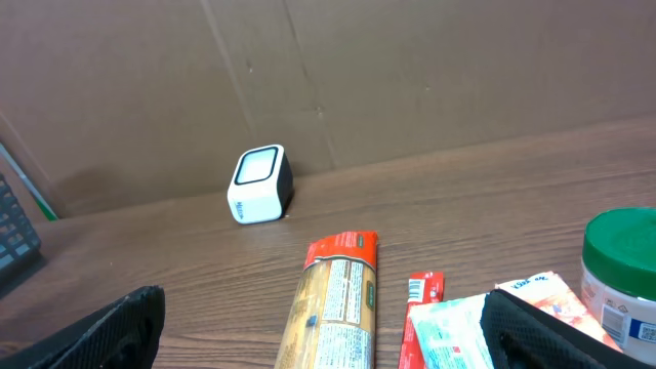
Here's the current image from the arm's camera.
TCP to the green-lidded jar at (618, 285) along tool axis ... 8.7 centimetres
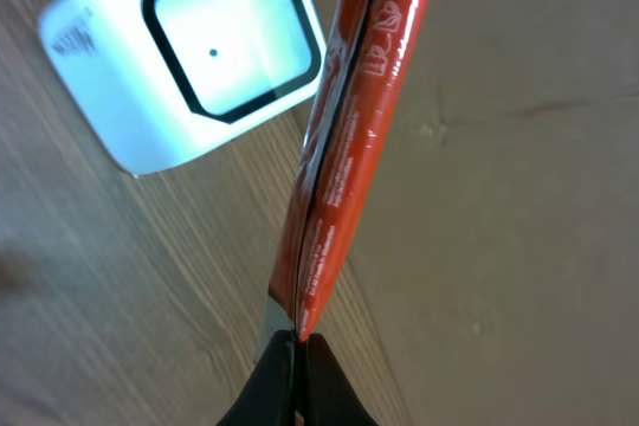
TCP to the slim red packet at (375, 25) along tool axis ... 1.0 centimetres
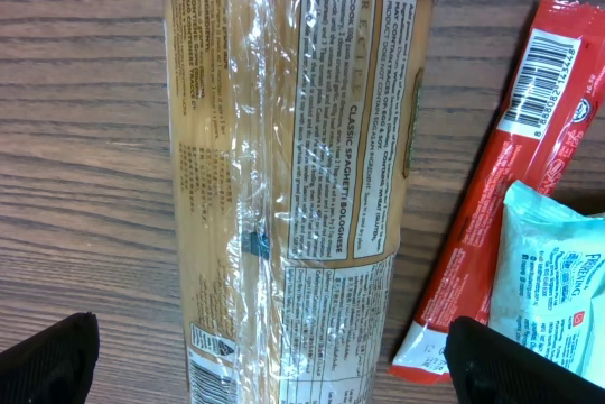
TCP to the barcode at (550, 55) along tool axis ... 5.2 centimetres
